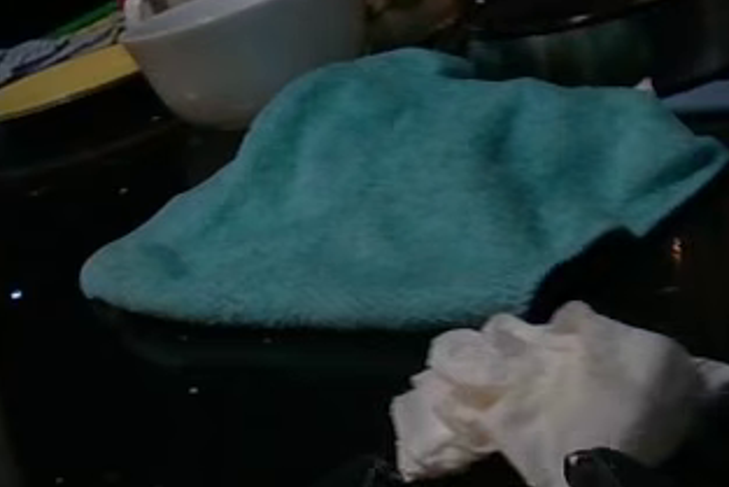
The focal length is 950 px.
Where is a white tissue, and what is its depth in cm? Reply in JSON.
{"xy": [581, 380], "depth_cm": 16.9}
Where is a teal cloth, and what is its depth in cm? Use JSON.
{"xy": [404, 192], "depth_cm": 28.8}
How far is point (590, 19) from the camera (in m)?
0.37
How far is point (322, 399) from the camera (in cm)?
23.2
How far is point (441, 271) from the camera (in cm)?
25.2
